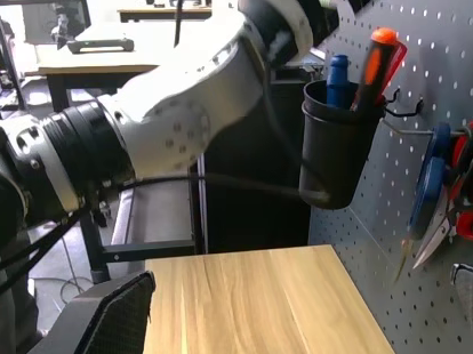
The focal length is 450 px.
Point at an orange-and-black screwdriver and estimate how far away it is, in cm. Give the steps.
Position in the image: (385, 53)
Edges: (364, 67), (392, 75)
Size in pixels = √((392 - 364)² + (75 - 67)²) = 29 px
Real size ≈ 2.6 cm
Distance from the camera = focal length · real size / size in pixels = 450 · 2.6 / 29 = 40.3 cm
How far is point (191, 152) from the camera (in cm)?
30.6
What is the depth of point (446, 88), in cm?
36.6
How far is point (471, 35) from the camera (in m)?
0.33
